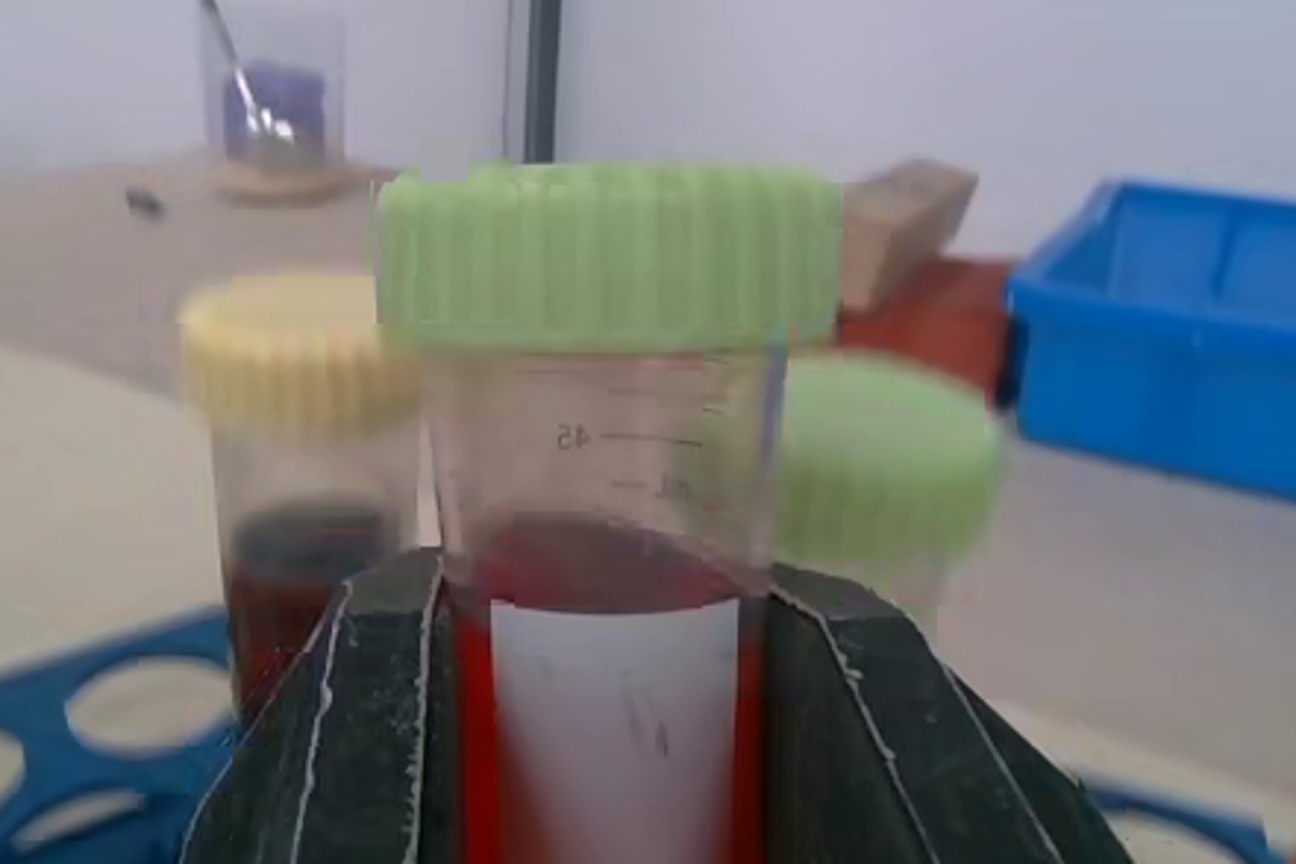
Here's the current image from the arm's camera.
Ignore everything else; how wide is the green cap seen at column 509, row 257? Answer in a sentence.
In reality, the green cap seen at column 509, row 257 is 11mm wide.

How far away from the viewer does the green cap seen at column 509, row 257 sit? Answer in a sentence.
The camera sees the green cap seen at column 509, row 257 at a depth of 70mm.

Tell me how long the green cap seen at column 509, row 257 is, end to end. Answer in a sentence.
In the real world, the longest dimension of the green cap seen at column 509, row 257 is about 29mm.

